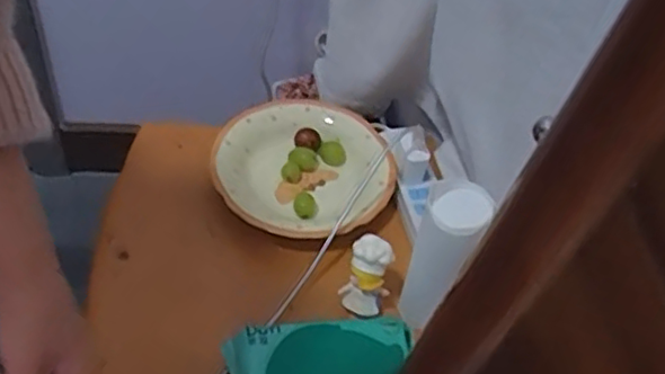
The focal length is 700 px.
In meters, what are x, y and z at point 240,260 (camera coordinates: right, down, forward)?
(-0.098, 0.079, 0.753)

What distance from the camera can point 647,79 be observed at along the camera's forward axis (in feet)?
0.70

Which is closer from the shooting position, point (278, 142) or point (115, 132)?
point (278, 142)

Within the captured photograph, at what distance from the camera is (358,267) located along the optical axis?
68.2 centimetres

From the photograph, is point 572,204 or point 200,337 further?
point 200,337

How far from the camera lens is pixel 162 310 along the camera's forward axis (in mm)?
740

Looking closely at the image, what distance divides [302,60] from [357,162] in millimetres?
438

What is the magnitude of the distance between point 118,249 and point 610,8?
0.53 meters

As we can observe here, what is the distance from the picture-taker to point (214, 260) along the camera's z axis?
0.75 m

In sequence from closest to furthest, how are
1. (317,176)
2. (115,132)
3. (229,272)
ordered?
(229,272), (317,176), (115,132)

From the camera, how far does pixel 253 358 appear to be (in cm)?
61.2

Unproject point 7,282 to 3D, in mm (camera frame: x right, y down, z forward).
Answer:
(-203, 60, 440)

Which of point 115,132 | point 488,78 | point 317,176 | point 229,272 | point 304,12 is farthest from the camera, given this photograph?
point 115,132

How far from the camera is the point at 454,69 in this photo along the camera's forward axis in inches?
30.05

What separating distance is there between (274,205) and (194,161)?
4.38 inches

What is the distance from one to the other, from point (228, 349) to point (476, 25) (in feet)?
1.30

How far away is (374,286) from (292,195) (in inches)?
6.75

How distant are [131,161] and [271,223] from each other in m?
0.20

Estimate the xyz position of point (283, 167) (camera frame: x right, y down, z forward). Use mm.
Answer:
(-58, -23, 828)

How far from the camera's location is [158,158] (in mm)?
836

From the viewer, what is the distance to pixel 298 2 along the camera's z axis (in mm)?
1093

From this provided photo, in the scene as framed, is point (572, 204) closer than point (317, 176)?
Yes

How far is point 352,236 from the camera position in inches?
29.17
